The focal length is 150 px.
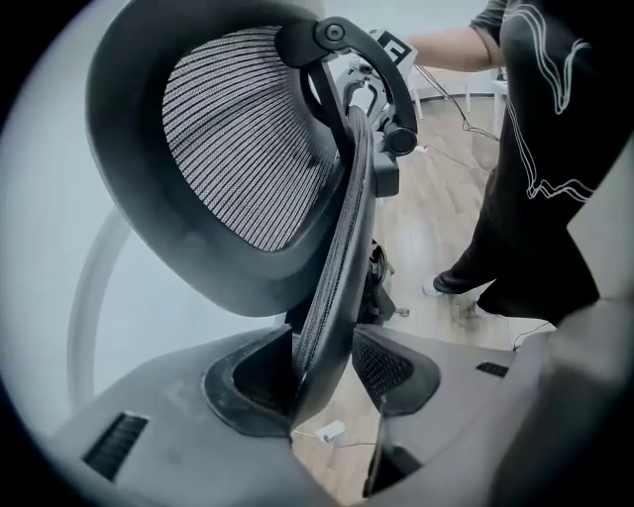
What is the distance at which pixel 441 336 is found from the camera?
25.54 inches

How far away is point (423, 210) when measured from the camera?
1035 millimetres

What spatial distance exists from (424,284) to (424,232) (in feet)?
1.30

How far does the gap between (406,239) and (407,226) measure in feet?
0.38

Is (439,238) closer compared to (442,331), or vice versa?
(442,331)

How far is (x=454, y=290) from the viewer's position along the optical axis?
68.8cm

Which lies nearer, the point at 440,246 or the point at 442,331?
the point at 442,331

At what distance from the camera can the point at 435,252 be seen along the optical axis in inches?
34.25

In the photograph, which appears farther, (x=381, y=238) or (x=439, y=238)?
(x=381, y=238)

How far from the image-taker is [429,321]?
2.367 ft

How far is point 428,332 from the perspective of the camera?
0.70 meters

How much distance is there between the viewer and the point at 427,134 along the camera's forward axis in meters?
1.38

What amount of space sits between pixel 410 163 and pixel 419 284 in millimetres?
1279

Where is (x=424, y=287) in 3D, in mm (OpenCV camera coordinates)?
(662, 220, 816)

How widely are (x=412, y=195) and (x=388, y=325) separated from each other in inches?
42.30

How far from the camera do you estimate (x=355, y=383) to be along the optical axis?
75.5cm

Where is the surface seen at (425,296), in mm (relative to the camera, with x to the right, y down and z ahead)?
(661, 273, 797)

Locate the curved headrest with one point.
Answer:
(249,150)
